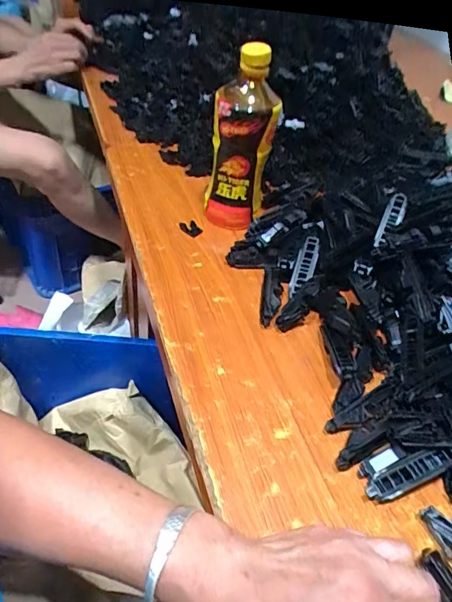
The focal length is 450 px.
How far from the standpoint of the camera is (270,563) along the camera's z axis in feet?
0.843

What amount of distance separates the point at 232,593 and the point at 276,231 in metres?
0.369

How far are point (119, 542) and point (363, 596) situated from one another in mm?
135

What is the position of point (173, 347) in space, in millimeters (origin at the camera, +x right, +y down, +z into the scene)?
(-49, 43, 425)

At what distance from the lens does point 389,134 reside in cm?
71.7

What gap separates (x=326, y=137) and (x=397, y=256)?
269 millimetres

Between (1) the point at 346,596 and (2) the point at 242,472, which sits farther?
(2) the point at 242,472

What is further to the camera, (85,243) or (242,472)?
(85,243)

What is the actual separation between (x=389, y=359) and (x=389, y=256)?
0.375 ft

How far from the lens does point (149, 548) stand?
0.844 feet

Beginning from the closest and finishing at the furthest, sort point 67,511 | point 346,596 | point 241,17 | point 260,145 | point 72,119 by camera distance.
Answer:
1. point 346,596
2. point 67,511
3. point 260,145
4. point 241,17
5. point 72,119

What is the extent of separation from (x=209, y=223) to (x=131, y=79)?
412 millimetres

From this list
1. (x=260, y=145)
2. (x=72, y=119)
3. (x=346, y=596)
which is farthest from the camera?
(x=72, y=119)

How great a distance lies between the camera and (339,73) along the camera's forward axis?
0.663m

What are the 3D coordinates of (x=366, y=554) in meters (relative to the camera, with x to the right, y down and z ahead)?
(0.082, 0.147, 0.264)

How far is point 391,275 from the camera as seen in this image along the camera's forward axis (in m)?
0.473

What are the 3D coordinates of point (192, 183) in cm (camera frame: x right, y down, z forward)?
(-4.6, -16.5, 63.6)

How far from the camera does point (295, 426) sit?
15.03 inches

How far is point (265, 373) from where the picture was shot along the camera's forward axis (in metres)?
0.417

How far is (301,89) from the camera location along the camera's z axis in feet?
2.150

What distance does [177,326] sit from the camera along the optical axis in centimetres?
44.4

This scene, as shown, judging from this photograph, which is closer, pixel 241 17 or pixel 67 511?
pixel 67 511

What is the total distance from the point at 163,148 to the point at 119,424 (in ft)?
1.570
